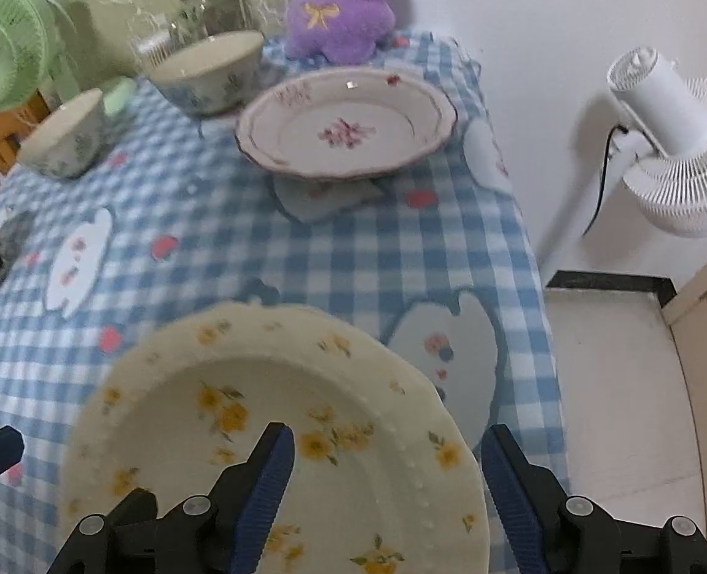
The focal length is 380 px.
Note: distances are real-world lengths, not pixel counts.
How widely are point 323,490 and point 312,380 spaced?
0.166ft

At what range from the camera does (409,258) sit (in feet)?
0.774

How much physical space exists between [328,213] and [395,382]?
0.146 meters

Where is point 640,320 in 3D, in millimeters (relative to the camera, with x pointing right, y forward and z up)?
(914, 955, -80)

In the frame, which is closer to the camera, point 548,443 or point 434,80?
point 548,443

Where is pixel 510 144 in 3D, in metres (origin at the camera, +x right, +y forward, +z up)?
(0.284, 0.629, 0.274)

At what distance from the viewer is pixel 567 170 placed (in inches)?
25.91

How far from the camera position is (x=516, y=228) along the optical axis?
24.5 centimetres

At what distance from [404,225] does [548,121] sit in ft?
1.692

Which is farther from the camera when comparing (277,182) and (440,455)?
(277,182)

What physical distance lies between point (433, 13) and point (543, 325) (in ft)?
1.577

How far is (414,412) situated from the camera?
0.145 m

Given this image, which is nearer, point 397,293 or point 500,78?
point 397,293

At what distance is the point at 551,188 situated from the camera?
0.706 meters

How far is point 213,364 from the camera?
168mm

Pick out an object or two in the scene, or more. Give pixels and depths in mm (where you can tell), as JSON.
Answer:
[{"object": "white fan", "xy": [690, 147]}, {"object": "pale floor", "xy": [617, 404], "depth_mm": 831}]

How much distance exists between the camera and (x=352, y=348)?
163 millimetres

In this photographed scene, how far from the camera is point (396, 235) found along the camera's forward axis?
246 mm
